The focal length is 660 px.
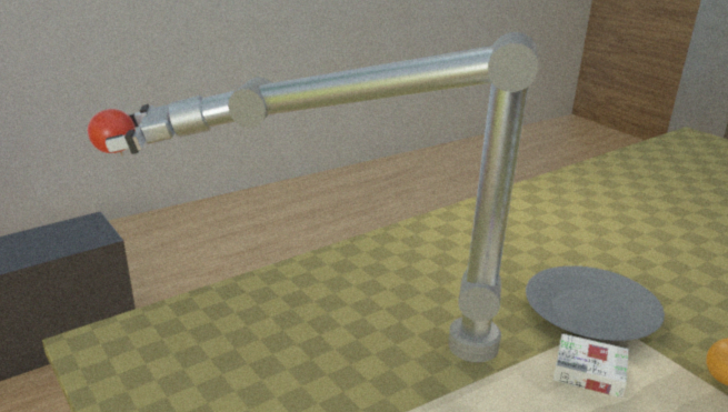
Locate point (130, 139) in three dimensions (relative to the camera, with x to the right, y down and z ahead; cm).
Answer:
(-31.9, -9.2, 89.3)

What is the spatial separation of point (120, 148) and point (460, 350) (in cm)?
55.7

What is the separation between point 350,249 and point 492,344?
37.4cm

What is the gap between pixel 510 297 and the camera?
1.102 meters

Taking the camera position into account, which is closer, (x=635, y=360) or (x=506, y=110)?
(x=506, y=110)

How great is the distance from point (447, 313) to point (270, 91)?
444 mm

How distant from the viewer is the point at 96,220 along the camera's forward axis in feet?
7.699

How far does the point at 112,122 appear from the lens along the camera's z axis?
91.6cm

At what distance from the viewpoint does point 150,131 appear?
2.992ft

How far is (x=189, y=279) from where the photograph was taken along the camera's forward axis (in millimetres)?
2748

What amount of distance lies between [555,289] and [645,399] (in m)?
0.254

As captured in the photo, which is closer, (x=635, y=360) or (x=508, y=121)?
(x=508, y=121)

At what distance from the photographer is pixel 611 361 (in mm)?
918

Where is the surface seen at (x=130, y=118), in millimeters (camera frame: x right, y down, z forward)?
(-339, -128, 949)

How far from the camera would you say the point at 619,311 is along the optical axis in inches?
41.96

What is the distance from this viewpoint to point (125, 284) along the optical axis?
7.534ft

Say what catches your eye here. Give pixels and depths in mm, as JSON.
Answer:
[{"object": "plate", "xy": [595, 302], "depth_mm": 1086}, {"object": "box", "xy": [591, 365], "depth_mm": 908}]
